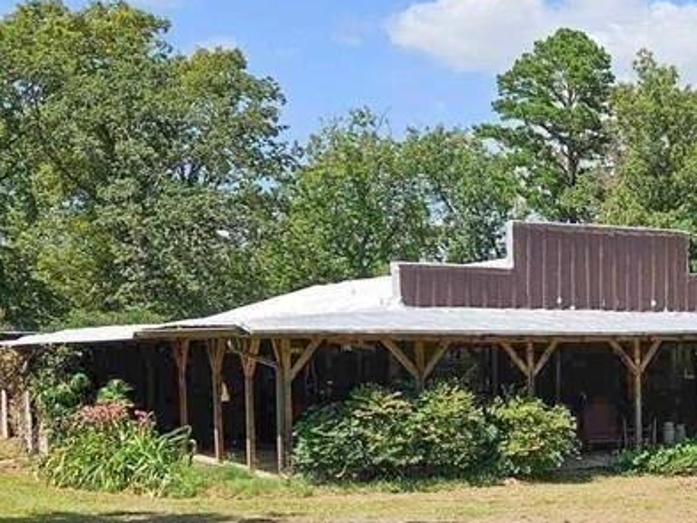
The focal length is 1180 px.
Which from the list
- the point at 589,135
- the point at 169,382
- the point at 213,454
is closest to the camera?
the point at 213,454

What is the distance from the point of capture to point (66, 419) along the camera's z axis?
17839 mm

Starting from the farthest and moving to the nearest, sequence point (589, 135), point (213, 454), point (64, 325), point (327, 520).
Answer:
point (589, 135) > point (64, 325) > point (213, 454) > point (327, 520)

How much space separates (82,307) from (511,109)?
17.3 meters

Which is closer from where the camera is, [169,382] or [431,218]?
[169,382]

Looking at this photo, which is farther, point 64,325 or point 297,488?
point 64,325

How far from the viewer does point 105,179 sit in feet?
130

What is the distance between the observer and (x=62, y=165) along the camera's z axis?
40.4 m

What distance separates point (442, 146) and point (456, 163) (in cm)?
116

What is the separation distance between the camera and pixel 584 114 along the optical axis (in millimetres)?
43303

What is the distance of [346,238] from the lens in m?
46.4

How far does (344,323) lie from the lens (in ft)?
51.8

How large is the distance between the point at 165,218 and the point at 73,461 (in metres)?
21.7

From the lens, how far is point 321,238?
4581cm

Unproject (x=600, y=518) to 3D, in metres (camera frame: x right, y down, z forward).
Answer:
(2.69, 2.75, 12.39)

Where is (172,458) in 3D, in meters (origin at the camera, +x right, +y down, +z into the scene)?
(-2.32, 2.60, 15.59)

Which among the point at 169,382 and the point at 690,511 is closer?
the point at 690,511

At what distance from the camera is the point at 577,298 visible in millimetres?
22998

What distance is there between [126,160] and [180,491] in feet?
81.1

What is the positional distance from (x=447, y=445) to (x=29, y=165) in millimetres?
28394

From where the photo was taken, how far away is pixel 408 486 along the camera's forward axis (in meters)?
15.1

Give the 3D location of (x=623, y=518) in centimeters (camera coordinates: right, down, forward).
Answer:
(294, 275, 1238)

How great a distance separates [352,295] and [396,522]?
12.0 meters
